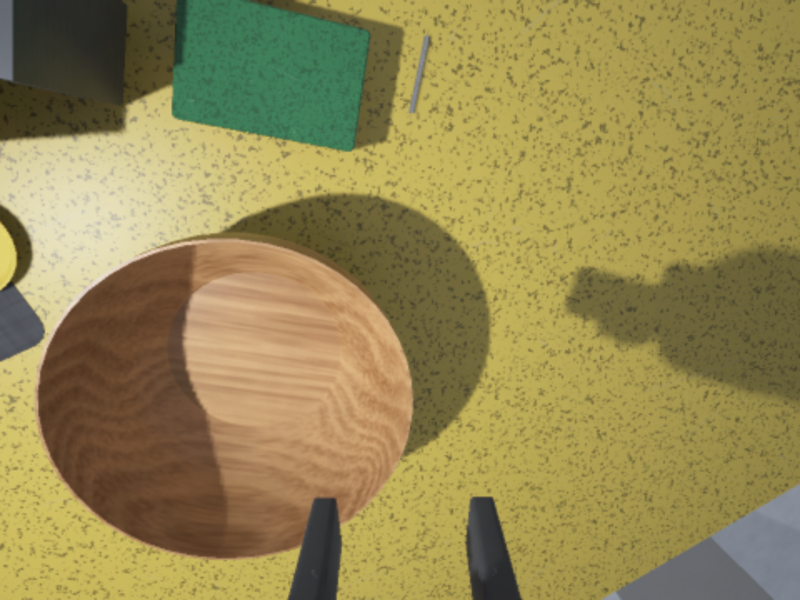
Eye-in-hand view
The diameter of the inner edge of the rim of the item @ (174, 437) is 17.0 cm.
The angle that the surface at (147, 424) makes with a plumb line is 36°.
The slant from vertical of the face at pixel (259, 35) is 90°.
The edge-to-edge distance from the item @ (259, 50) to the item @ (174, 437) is 5.1 cm.
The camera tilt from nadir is 20°.
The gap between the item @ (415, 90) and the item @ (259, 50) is 3.0 cm.
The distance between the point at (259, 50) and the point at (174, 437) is 22.6 cm.
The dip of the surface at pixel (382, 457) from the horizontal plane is 86°.
